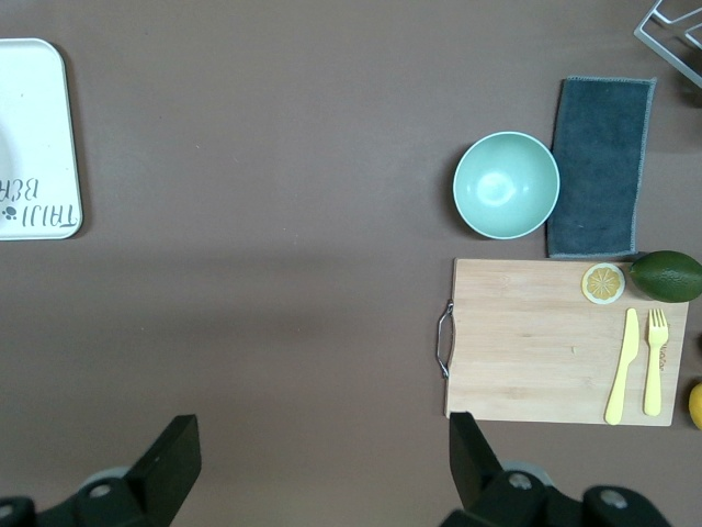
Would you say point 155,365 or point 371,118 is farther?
point 155,365

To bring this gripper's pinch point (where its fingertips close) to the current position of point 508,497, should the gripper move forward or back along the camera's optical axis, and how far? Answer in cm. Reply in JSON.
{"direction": "back", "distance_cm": 6.6}

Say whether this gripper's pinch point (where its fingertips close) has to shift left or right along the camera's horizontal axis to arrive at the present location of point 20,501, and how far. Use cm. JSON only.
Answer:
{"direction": "left", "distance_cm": 6.8}

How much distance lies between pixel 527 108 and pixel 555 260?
0.691 ft

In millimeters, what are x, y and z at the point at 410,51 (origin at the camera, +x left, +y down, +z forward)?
(-75, -281, 554)

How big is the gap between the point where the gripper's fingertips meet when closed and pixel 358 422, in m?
0.500

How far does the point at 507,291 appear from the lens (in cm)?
58.9

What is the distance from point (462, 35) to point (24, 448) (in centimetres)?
88.0

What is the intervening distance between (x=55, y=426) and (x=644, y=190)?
926 mm

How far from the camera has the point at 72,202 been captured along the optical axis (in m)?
0.592

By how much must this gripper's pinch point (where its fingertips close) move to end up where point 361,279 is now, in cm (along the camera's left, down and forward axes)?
(-2.2, -4.0, 43.8)

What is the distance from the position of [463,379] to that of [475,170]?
29.3 cm

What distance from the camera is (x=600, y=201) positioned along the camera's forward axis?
22.66 inches

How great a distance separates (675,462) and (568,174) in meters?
0.460

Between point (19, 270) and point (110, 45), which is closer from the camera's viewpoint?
point (110, 45)

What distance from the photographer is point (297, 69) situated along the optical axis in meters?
0.561

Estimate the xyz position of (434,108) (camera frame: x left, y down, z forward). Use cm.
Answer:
(-10.9, -20.9, 56.5)

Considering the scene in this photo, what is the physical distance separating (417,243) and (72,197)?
1.598 ft

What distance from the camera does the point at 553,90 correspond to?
557mm

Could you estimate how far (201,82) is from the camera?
567 millimetres

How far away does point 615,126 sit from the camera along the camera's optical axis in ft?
1.837

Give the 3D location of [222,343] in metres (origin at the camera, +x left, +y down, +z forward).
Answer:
(0.192, 0.114, 0.620)

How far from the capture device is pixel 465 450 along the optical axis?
0.125m

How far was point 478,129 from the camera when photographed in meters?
0.567

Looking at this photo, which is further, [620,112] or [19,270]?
[19,270]
